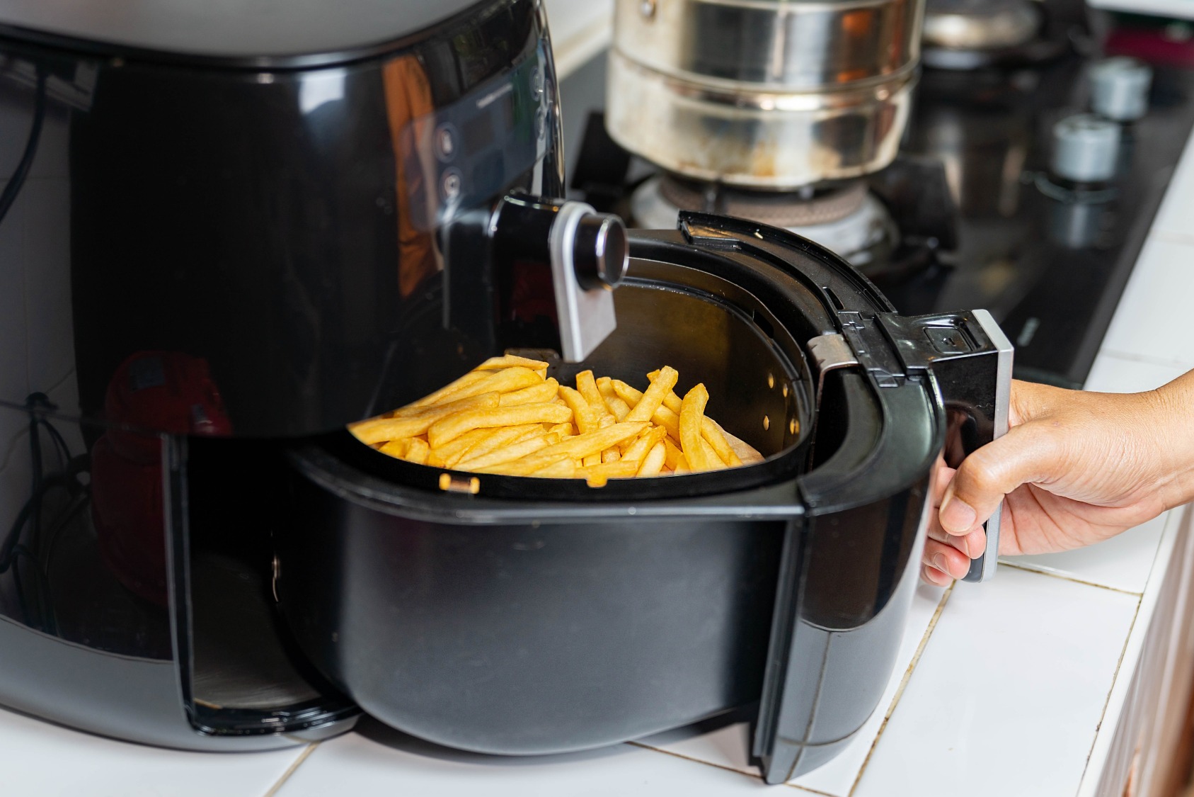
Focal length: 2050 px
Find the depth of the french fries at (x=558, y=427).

approximately 78.6cm

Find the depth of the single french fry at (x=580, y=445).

approximately 75.9cm

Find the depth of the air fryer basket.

approximately 83.3cm

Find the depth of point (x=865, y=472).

approximately 69.5cm

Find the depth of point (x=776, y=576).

approximately 71.4cm

